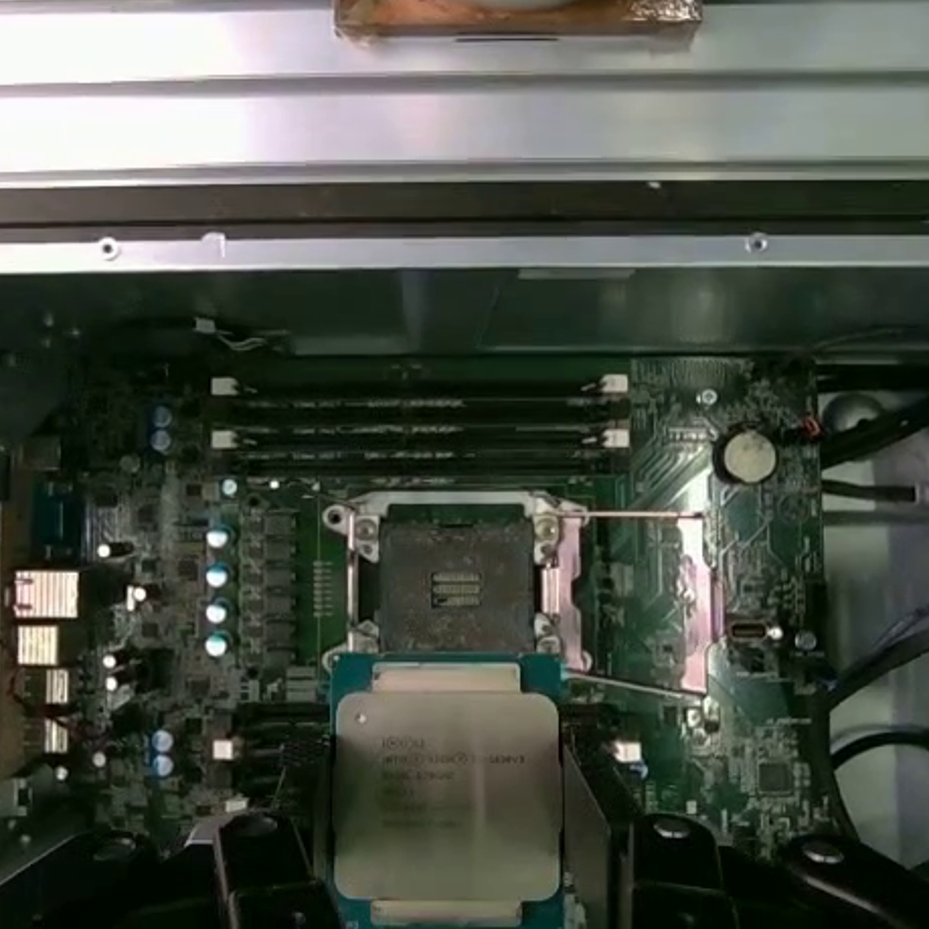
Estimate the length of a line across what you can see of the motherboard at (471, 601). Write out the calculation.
True span ≈ 30.0 cm
Opposite edges: (17, 595), (822, 607)
Span in pixels = √((822 − 17)² + (607 − 595)²) = 805 px
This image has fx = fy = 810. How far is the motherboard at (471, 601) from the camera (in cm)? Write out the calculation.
Depth = focal length × true span / span in pixels = 810 × 30.0 / 805 = 30.2 cm
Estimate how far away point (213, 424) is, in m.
0.304
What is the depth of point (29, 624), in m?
0.286
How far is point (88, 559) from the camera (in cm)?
31.5
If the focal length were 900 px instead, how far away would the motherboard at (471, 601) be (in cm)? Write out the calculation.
Depth = focal length × true span / span in pixels = 900 × 30.0 / 805 = 33.5 cm
